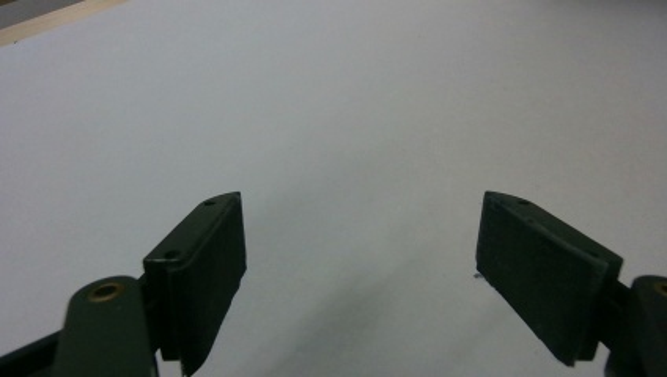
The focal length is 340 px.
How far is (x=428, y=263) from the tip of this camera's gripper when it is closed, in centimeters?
5.8

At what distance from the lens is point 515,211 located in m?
0.083

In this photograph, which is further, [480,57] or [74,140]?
[480,57]

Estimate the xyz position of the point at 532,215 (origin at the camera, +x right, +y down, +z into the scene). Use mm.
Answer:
(47, 6, 81)

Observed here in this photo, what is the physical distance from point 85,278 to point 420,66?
0.763ft

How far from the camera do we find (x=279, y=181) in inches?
7.33

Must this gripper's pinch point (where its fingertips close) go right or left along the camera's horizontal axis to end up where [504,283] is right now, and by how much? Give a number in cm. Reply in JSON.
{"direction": "right", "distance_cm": 3.4}

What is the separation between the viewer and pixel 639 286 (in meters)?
0.061

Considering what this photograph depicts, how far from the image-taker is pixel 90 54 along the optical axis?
0.274 m

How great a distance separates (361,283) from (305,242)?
3.3 cm

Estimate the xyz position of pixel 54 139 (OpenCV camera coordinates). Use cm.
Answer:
(-18.0, -3.2, 21.8)

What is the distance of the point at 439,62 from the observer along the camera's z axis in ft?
0.789

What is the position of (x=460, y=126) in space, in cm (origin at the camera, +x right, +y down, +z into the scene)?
(7.5, -3.7, 20.2)

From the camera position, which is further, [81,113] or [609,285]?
[81,113]

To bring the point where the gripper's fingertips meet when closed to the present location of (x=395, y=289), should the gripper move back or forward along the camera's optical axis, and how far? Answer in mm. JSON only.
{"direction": "forward", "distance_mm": 34}

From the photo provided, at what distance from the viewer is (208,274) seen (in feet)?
0.246

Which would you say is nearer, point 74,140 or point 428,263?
point 428,263

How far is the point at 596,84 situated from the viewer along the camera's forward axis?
0.217 metres

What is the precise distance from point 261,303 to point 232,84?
0.524 ft

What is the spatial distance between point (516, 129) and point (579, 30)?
12.5cm

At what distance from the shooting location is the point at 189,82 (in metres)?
0.244

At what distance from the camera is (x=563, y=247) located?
0.069 meters

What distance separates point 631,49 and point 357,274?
25.1 cm

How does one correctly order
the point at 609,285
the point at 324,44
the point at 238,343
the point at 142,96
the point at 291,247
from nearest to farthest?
1. the point at 609,285
2. the point at 238,343
3. the point at 291,247
4. the point at 142,96
5. the point at 324,44

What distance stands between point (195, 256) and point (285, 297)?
86 millimetres

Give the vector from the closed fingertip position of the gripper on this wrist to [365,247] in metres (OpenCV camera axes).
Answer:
(0.005, 0.020, 0.047)

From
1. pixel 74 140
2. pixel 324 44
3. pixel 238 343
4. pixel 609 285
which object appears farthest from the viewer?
pixel 324 44
